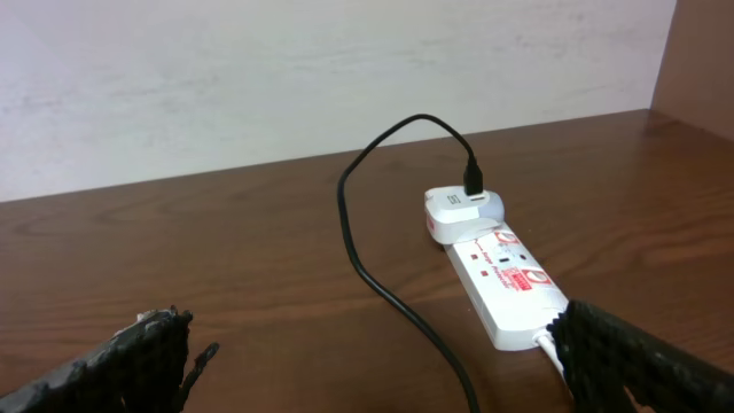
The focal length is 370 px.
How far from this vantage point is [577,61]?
59.1cm

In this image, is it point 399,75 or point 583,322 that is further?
point 399,75

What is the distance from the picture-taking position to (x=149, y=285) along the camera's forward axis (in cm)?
38.1

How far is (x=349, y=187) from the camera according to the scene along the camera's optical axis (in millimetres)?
509

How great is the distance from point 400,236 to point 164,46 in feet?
1.388

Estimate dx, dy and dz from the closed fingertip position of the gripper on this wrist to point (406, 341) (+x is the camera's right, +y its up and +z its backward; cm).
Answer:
(3.3, -7.0, -19.1)

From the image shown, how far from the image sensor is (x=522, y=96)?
612 mm

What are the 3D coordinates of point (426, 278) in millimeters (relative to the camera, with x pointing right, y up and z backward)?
(57, -67, -343)

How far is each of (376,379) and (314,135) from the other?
1.399 feet

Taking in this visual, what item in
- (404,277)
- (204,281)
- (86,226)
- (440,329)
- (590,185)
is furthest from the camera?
(86,226)

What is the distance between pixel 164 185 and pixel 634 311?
2.021ft

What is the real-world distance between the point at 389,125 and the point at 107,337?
1.523 feet

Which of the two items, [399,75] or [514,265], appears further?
[399,75]

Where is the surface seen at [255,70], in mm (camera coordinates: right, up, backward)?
(-159, 197, -545)

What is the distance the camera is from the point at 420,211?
1.434ft

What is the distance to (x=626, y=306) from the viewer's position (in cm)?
29.4

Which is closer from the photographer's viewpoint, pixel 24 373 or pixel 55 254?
pixel 24 373

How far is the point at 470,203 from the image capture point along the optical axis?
340mm

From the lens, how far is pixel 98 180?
59.8 centimetres

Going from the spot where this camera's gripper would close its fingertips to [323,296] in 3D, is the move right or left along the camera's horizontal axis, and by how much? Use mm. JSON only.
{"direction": "left", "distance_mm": 36}

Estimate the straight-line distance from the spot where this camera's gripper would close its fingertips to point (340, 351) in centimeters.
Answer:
20.6

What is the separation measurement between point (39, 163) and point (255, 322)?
512 millimetres

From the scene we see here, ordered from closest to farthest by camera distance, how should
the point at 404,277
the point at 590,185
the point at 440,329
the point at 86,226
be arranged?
the point at 440,329, the point at 404,277, the point at 590,185, the point at 86,226

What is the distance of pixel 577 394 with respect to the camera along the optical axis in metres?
0.082

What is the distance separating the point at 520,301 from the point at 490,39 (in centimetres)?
43.6

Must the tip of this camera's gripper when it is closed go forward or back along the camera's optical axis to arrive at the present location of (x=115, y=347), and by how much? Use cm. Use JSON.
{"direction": "back", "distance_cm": 2.0}

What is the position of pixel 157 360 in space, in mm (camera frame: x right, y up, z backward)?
(-46, -35, -83)
